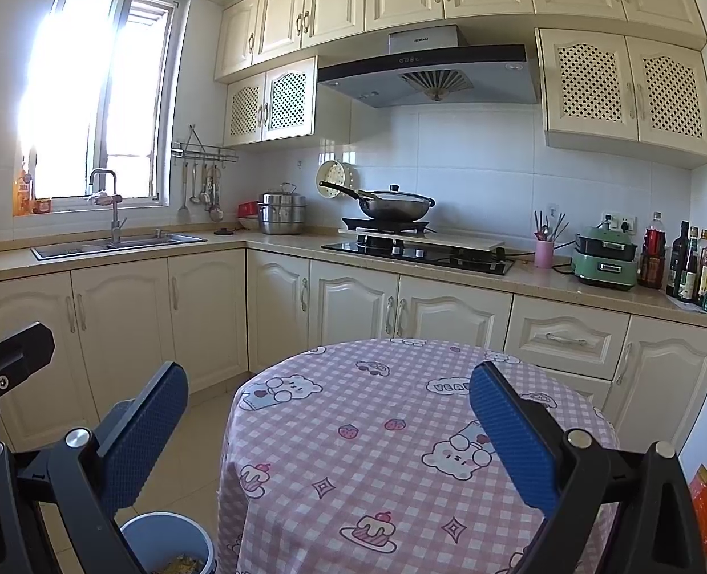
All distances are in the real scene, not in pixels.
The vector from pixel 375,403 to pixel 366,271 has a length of 0.83 m.
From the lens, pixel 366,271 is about 1.31 m away.
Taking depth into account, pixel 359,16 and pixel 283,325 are 1.49 m apart.
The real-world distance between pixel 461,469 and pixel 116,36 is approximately 2.37 m.
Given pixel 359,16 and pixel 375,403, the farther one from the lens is pixel 359,16.
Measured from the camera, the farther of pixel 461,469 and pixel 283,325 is pixel 283,325.
